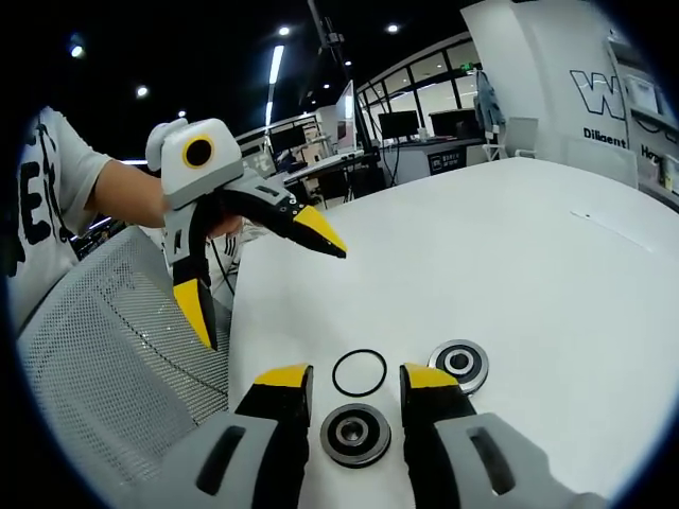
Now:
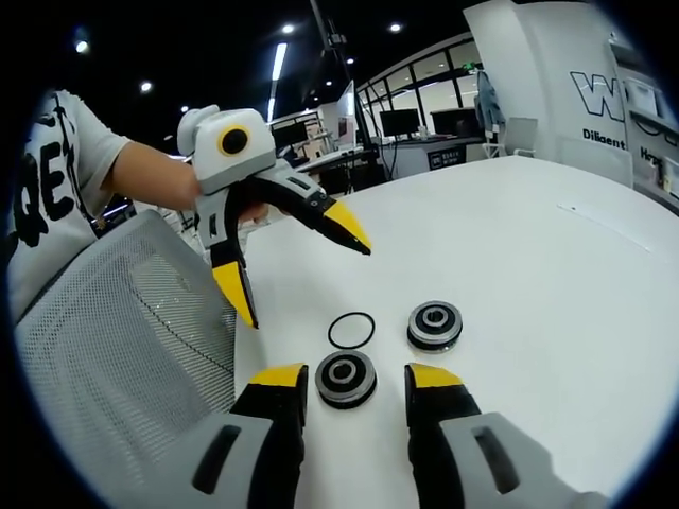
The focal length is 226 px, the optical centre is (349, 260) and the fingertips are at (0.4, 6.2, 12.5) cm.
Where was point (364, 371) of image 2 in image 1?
[377, 432]
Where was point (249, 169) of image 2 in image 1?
[216, 180]
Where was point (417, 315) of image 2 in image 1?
[437, 358]
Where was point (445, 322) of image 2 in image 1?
[470, 369]
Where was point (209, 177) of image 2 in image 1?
[176, 191]
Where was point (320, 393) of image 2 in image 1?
[327, 453]
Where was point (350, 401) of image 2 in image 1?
[361, 463]
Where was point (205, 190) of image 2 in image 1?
[173, 205]
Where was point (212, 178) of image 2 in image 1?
[179, 192]
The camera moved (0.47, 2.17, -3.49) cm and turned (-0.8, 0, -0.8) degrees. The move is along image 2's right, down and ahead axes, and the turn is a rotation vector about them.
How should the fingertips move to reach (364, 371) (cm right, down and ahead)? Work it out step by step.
Match in image 1: (377, 432)
Lens distortion: too large to triangulate
Depth by eye ~ 13.6 cm
Right of the camera ~ 1.0 cm
Down from the camera ~ 7.3 cm
Offset = (right, down, depth) - fingertips = (1.0, 7.3, 13.6) - (0.4, 6.2, 12.5) = (0.6, 1.1, 1.1) cm
Would the fingertips close on that exact spot? maybe
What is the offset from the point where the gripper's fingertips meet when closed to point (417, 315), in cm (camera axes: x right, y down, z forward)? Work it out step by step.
Match in image 1: (437, 358)
Lens distortion: too large to triangulate
Depth by eye ~ 16.8 cm
Right of the camera ~ 5.3 cm
Down from the camera ~ 4.3 cm
Offset = (right, down, depth) - fingertips = (5.3, 4.3, 16.8) - (0.4, 6.2, 12.5) = (4.9, -1.9, 4.3) cm
Would the fingertips close on that exact spot? no
